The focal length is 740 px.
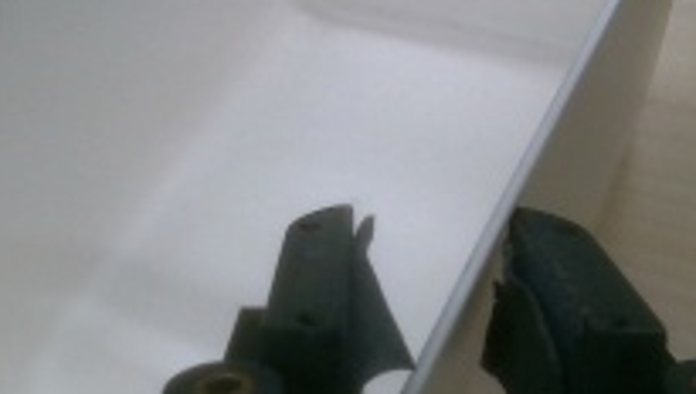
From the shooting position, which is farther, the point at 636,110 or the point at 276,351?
the point at 636,110

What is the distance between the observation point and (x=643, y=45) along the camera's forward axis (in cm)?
20.5

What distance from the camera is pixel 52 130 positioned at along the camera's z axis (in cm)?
25.9

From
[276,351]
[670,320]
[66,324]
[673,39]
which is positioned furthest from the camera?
[673,39]

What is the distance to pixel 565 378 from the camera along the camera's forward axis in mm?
73

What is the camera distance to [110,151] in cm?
27.8

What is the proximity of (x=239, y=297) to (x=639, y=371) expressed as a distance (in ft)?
0.656

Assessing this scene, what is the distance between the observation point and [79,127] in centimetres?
26.7

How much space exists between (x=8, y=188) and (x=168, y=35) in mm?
85

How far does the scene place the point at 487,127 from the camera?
0.943 feet

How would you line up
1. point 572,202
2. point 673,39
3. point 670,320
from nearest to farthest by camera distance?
point 572,202 < point 670,320 < point 673,39

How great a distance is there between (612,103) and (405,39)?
0.486ft

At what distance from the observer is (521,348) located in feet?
0.286

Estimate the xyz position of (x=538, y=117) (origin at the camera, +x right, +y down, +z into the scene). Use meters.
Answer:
(0.074, -0.031, 0.287)

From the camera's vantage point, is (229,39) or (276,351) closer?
(276,351)

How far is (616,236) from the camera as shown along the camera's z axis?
0.840ft

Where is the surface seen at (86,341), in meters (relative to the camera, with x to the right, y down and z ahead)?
(-0.091, 0.051, 0.256)

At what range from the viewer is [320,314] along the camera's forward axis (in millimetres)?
78

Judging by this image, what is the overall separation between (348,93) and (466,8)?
0.195 ft

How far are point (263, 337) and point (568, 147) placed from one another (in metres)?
0.087

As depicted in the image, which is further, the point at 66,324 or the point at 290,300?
the point at 66,324

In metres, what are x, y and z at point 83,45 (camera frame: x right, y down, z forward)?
(-0.094, -0.053, 0.265)
